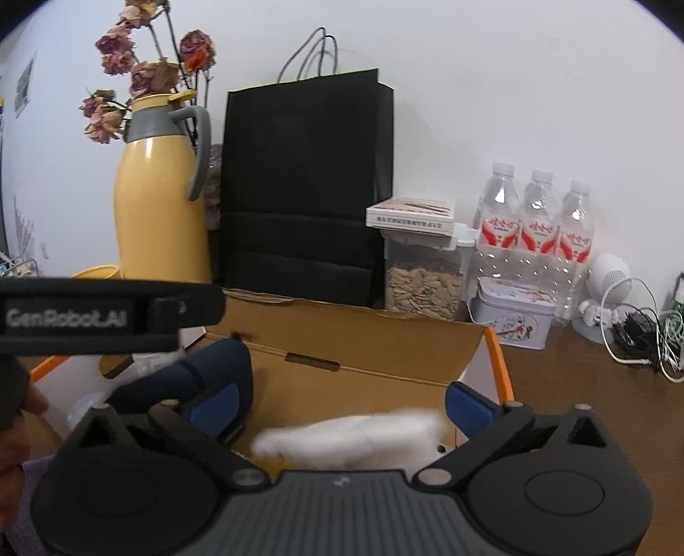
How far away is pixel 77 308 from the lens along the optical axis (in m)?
0.064

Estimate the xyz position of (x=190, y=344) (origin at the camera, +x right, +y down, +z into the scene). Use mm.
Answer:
(-174, 42, 332)

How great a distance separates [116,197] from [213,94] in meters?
0.328

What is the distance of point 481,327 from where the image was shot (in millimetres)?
257

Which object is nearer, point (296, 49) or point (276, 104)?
point (276, 104)

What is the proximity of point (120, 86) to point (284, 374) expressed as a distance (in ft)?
3.012

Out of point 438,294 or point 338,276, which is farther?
point 338,276

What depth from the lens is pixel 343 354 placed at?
1.016 feet

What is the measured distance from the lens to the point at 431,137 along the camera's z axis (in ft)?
1.378

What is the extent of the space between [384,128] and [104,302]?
39.8 centimetres

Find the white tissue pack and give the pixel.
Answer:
[354, 436]

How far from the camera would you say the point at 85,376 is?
202 millimetres

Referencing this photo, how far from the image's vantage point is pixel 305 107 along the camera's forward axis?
0.362m

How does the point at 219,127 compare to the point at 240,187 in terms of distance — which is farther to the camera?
the point at 219,127

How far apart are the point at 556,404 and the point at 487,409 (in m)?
0.243

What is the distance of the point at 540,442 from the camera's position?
0.245ft

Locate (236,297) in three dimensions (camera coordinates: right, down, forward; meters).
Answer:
(-0.111, -0.011, 0.319)

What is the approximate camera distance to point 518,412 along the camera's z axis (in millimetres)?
80
